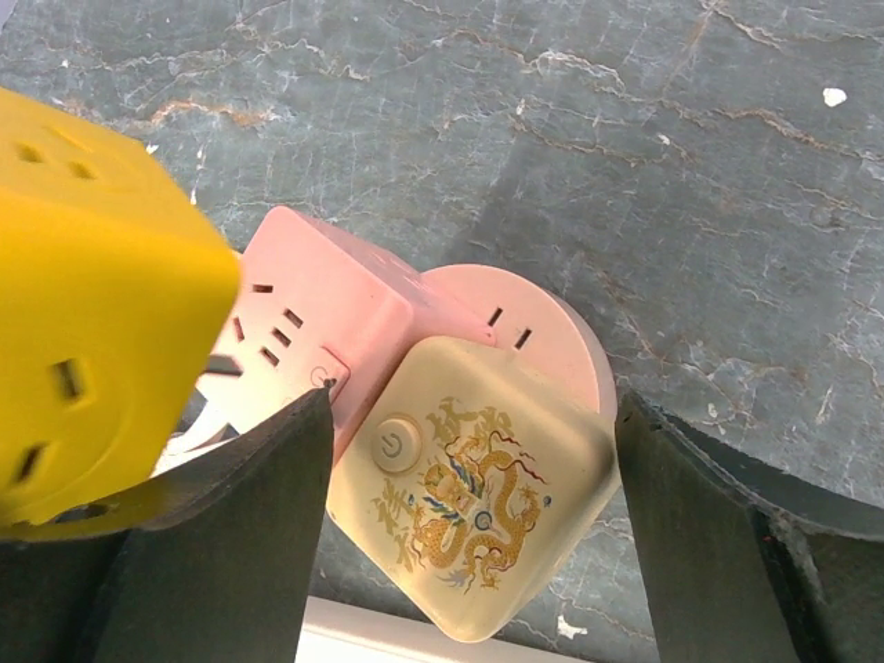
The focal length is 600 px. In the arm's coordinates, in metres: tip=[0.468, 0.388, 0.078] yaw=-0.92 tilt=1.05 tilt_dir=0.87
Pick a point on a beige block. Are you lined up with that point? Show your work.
Beige block: at (473, 518)
Going straight down, the gripper lands at: (476, 400)
Error right in the picture ~ 0.004 m
Error up in the picture ~ -0.027 m
Picture right, in the arm's axes = (cos(yaw), sin(yaw)) = (cos(-0.92), sin(-0.92)) = (0.606, -0.796)
Picture up, in the arm's axes = (-sin(yaw), cos(yaw)) = (0.796, 0.606)
Move = error right * picture right + error up * picture up = 0.004 * (0.606, -0.796) + (-0.027) * (0.796, 0.606) = (-0.019, -0.020) m
Goal = tip + move = (0.468, 0.388) + (-0.019, -0.020) = (0.449, 0.368) m
Distance to move = sqrt((-0.019)**2 + (-0.020)**2) = 0.028 m
Lined up (within 0.02 m)? 0.028 >= 0.02, so no
